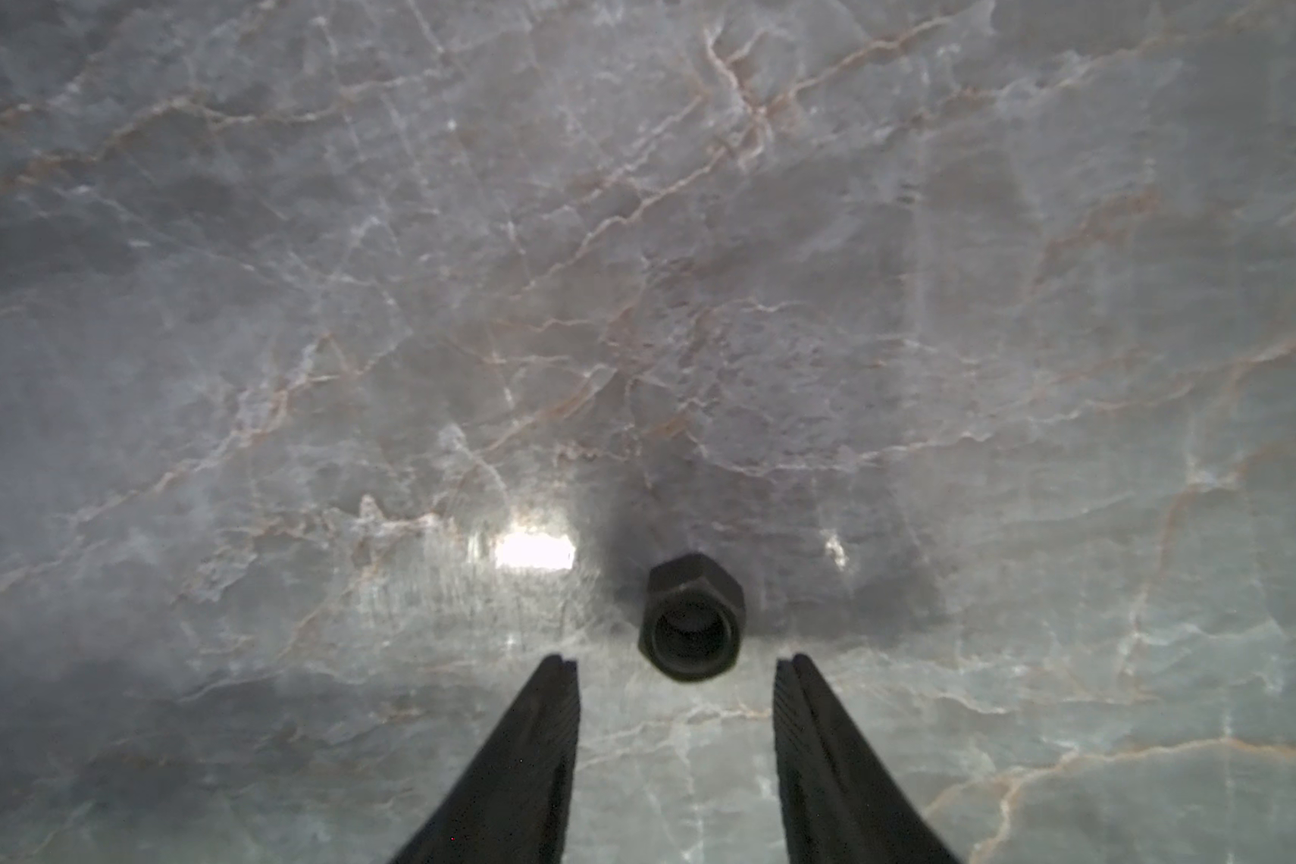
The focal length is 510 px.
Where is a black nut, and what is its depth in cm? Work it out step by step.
Position in the image: (694, 621)
Endpoints: (645, 611), (744, 625)
Size in the image = sqrt((744 - 645)^2 + (625 - 611)^2) = 100 px
Actual size: about 2.0 cm
Depth = focal length * actual size / size in the image = 510 * 2.0 / 100 = 10.2 cm
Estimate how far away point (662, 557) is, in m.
0.110
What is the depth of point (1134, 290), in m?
0.096
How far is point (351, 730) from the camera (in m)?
0.121
